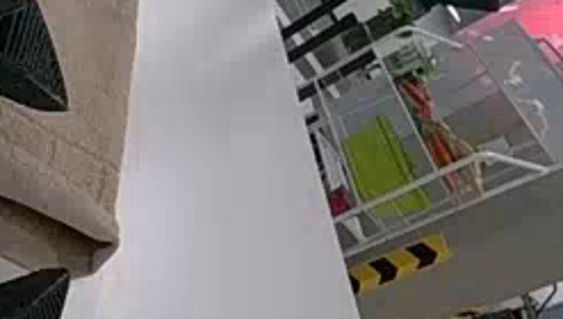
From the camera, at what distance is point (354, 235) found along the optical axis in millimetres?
2245

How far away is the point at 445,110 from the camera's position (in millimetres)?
2628

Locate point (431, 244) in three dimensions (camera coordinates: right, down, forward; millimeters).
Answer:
(669, 385, 2246)

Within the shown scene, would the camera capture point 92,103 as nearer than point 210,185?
Yes

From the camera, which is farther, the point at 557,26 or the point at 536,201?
the point at 557,26

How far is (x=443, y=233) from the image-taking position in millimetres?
2259

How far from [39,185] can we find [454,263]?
2352 millimetres

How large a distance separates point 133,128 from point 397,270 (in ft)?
7.016

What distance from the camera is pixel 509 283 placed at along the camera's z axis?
2552 mm

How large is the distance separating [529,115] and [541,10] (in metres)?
1.281

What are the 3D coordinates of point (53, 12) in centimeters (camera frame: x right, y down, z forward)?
(-13.4, -8.6, 28.6)

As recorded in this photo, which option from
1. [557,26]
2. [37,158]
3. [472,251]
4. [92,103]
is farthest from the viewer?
[557,26]

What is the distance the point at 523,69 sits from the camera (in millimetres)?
1970

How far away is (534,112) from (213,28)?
1.578m

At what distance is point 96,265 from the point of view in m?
0.233

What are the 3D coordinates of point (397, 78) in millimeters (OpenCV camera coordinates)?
(459, -321, 2034)

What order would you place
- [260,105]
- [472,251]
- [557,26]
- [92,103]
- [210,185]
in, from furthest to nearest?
1. [557,26]
2. [472,251]
3. [260,105]
4. [210,185]
5. [92,103]

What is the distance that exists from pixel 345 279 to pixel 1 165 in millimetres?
458

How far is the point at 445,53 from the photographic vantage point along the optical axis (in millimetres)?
2391

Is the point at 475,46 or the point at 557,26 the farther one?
the point at 557,26

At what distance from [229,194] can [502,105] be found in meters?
2.348

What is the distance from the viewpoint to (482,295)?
259.5 centimetres

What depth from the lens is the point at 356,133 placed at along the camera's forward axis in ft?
6.361
